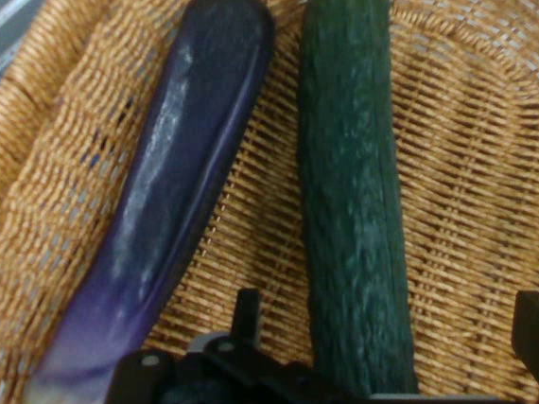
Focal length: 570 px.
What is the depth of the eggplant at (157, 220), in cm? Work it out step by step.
True span: about 3.3 cm
Edge pixels: (119, 204), (199, 238)
Span in the image = sqrt((199 - 119)^2 + (238 - 204)^2) = 87 px
Depth = focal length * true span / span in the image = 570 * 3.3 / 87 = 21.6 cm
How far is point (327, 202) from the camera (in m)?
0.199
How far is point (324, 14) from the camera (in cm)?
21.7
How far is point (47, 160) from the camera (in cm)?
21.2
